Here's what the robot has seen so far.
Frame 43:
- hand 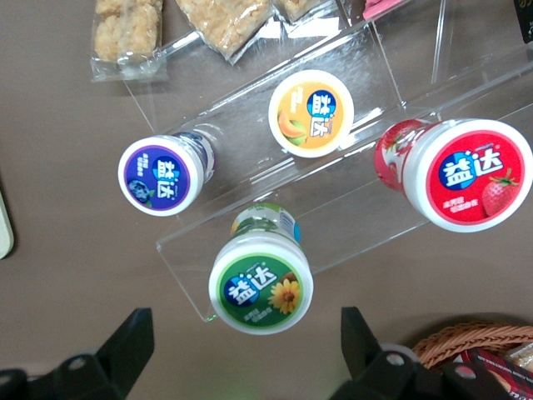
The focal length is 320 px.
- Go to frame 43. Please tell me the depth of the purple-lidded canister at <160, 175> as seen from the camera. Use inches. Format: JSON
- {"result_in": 8.5}
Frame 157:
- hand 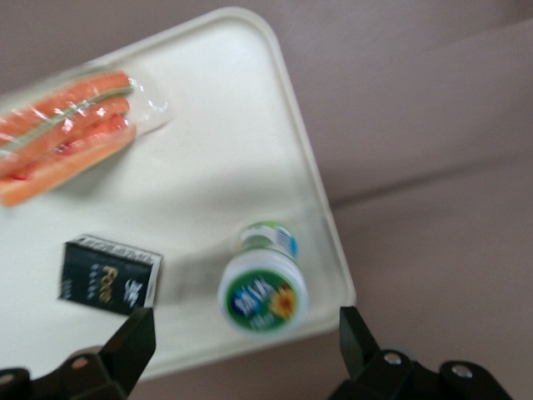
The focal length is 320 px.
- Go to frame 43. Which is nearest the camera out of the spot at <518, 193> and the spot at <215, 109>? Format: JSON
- {"result": "spot at <518, 193>"}
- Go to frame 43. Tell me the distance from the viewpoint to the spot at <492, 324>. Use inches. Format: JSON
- {"result_in": 16.6}
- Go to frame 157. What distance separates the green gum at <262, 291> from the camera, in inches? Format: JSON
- {"result_in": 7.6}
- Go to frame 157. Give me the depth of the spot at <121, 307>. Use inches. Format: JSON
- {"result_in": 10.5}
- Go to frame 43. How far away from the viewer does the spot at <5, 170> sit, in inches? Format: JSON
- {"result_in": 15.5}
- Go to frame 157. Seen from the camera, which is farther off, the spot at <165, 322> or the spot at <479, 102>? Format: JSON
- {"result": "spot at <165, 322>"}
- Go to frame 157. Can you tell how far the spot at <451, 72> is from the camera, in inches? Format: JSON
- {"result_in": 9.4}
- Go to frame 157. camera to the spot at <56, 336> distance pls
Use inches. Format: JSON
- {"result_in": 12.1}
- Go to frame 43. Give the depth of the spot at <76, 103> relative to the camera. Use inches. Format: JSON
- {"result_in": 14.6}
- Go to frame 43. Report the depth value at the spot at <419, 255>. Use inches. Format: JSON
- {"result_in": 16.1}
